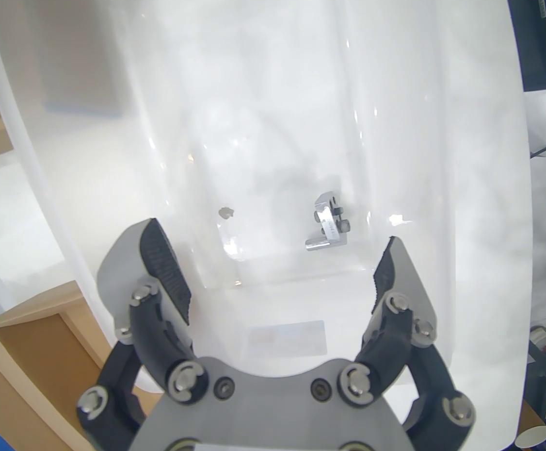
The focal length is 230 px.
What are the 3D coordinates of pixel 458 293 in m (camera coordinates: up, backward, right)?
(-0.062, -0.208, 0.168)

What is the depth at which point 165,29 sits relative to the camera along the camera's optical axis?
164 mm

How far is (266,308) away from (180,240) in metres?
0.108

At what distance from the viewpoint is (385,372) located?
66mm

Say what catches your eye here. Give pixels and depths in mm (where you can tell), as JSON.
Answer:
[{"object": "small bracket", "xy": [328, 223], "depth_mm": 177}, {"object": "clear tray", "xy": [489, 213]}]

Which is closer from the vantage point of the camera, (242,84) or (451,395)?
(451,395)

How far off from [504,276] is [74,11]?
0.404m

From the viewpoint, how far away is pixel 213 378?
60mm

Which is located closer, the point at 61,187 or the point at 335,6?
the point at 61,187

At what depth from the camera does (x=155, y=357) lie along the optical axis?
69 millimetres

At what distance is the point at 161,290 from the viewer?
0.090 m

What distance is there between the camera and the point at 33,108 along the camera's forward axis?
4.44 inches

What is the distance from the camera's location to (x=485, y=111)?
0.533 ft

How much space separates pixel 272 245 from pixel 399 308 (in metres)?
0.135

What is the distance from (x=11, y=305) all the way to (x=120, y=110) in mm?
332

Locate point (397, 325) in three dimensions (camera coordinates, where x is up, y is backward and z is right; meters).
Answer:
(-0.034, -0.079, 0.043)

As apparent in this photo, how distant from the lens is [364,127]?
0.569 ft

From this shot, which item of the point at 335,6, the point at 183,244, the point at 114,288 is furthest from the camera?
the point at 183,244
